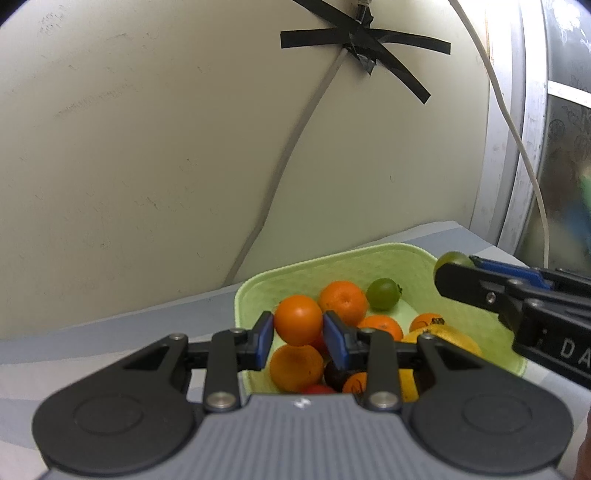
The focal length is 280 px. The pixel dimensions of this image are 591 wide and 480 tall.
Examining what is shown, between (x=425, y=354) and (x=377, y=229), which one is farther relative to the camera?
(x=377, y=229)

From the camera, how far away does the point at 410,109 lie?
29.5cm

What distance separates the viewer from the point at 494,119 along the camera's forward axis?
0.335 meters

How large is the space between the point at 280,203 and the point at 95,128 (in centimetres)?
21.7

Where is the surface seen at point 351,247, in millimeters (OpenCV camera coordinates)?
(65, -6, 368)

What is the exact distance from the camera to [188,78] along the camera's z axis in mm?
201

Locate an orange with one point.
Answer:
(298,325)

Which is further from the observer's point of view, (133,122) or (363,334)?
(133,122)

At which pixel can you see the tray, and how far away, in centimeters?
(369, 259), 25.6 centimeters

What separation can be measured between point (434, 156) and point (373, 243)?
0.157 meters

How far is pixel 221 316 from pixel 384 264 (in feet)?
0.564

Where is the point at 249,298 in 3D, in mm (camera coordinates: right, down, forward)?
(-43, 38, 218)

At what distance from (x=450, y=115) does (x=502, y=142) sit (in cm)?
11.9

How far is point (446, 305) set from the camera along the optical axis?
20.9 centimetres

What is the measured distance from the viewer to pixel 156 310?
28.5 cm

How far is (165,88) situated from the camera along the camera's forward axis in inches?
7.81

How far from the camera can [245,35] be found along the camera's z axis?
19.7cm

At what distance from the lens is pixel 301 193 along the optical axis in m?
0.304

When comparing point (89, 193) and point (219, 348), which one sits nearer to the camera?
point (219, 348)
